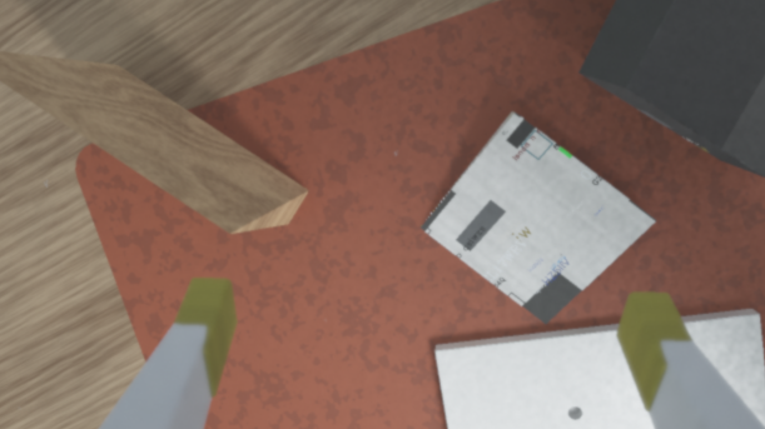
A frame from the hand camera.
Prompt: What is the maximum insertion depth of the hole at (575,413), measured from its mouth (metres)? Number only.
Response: 0.006

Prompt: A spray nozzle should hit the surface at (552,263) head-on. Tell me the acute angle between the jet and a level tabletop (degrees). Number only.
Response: 74

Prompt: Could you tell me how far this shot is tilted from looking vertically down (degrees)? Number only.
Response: 12

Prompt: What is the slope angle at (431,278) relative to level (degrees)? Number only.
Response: 0

